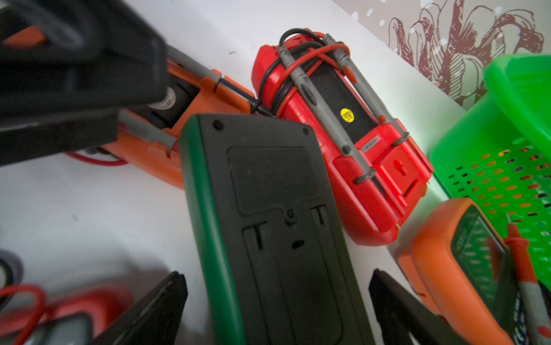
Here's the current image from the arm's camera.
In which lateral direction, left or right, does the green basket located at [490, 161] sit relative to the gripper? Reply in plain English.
Hmm, right.
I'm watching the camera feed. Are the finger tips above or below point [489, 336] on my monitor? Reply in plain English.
In the image, the finger tips are above point [489, 336].
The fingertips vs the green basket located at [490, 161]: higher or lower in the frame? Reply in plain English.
In the frame, the fingertips appear lower than the green basket located at [490, 161].
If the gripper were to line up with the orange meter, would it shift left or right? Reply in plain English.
Right, no doubt.
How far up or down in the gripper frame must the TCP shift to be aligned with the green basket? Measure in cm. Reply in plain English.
Estimate: 1.9 cm up.
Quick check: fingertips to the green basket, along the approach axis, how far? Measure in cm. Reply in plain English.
The green basket is 9.4 cm ahead.
